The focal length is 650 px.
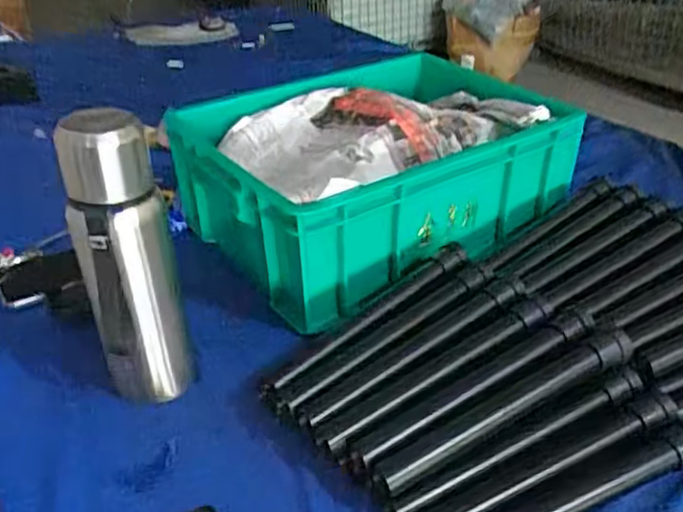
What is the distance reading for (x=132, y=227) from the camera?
0.491 meters

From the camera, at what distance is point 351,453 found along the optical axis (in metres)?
0.476

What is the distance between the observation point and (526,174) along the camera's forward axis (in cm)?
72.8

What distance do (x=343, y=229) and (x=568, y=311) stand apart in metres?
0.218

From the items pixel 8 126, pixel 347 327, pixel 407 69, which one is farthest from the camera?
pixel 8 126

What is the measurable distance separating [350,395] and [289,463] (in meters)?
0.070

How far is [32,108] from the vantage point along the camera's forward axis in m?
1.056

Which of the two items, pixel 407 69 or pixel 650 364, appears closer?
pixel 650 364

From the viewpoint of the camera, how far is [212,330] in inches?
27.19

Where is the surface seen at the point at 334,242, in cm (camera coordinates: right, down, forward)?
(-0.6, -1.2, 60.1)

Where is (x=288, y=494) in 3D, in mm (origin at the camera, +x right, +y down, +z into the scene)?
(-39, 176, 478)

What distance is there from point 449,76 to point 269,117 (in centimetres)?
29.3

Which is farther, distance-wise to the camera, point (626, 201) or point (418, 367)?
point (626, 201)

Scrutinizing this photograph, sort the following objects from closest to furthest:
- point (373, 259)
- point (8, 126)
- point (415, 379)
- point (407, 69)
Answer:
point (415, 379) → point (373, 259) → point (407, 69) → point (8, 126)

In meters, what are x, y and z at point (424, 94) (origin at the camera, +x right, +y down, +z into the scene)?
(0.120, -0.233, 0.941)

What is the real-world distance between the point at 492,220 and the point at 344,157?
0.630 feet

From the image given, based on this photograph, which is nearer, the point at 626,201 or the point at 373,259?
the point at 373,259

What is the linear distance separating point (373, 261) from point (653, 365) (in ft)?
0.897

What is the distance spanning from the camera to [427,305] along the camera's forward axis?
0.595m

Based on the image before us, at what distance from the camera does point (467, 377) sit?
1.715 feet

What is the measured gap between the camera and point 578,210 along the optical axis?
2.410 ft

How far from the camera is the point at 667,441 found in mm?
489

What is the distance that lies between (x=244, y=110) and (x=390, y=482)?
0.497 m
